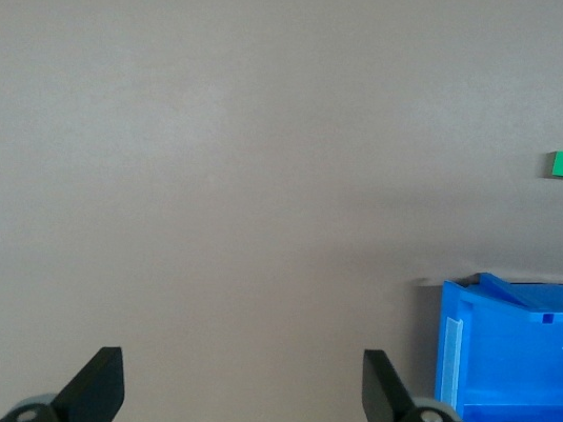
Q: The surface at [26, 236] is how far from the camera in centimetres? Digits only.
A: 62.1
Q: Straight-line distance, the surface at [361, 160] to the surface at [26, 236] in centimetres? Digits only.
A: 52.8
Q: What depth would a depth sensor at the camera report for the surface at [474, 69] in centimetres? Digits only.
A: 58.5
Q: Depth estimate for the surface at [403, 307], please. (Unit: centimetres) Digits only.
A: 63.6
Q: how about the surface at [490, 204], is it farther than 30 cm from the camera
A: Yes
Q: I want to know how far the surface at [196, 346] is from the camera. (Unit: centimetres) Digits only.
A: 64.5
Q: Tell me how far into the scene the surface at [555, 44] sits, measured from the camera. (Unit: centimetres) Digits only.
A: 58.1
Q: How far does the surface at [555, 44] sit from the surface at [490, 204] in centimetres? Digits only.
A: 23.5
